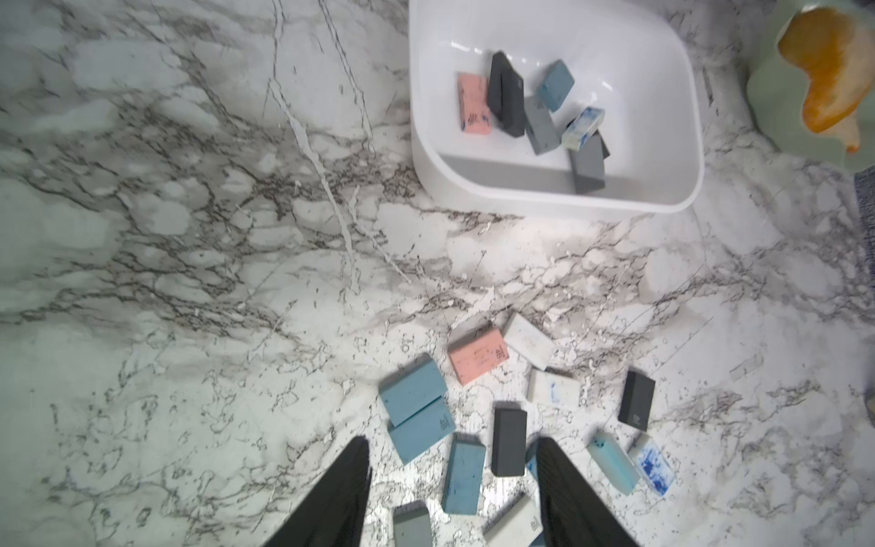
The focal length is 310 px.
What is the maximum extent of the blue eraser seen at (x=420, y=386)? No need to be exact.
Approximately 4 cm.
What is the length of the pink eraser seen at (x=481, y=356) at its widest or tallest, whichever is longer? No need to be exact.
close to 4 cm
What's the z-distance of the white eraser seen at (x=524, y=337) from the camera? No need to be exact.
Depth: 24 cm.
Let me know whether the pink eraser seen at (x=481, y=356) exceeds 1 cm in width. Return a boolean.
True
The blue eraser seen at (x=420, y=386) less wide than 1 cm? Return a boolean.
False
